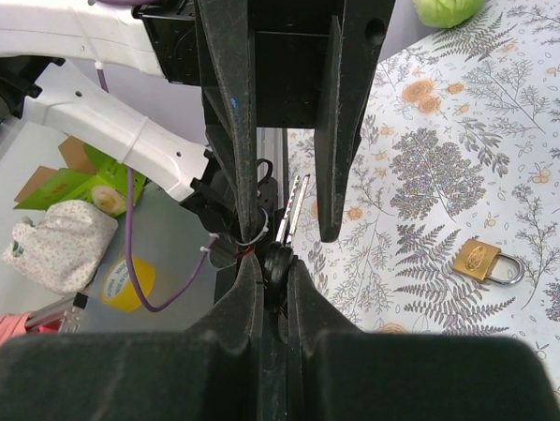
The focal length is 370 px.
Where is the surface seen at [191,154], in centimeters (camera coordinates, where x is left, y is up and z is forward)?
(10.9, 6.9, 45.7)

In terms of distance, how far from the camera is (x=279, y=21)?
0.151m

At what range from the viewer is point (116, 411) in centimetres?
3.0

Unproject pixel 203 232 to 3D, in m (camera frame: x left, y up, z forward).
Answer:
(0.137, -0.039, 0.662)

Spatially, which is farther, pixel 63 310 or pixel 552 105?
pixel 63 310

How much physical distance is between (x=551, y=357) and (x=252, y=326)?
31.5 cm

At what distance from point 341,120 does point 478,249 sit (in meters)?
0.282

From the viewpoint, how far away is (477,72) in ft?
1.611

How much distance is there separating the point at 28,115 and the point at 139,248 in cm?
42.5

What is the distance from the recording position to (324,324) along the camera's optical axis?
8.1 cm

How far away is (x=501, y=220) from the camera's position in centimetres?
36.5

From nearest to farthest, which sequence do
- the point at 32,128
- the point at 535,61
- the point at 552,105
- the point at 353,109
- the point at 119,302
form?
the point at 353,109, the point at 552,105, the point at 535,61, the point at 119,302, the point at 32,128

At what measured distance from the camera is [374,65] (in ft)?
0.452

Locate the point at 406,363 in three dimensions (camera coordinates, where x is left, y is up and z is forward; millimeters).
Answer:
(-11, -14, 32)

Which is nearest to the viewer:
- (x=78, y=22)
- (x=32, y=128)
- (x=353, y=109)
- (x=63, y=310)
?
(x=353, y=109)

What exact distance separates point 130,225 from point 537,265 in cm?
42.3

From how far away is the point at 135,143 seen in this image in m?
0.419

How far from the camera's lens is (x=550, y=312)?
300mm

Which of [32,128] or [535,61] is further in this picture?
[32,128]

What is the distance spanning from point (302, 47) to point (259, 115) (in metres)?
0.043

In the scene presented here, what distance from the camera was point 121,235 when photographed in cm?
84.6

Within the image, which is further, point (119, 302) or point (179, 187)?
point (119, 302)

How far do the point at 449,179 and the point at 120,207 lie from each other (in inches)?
29.14
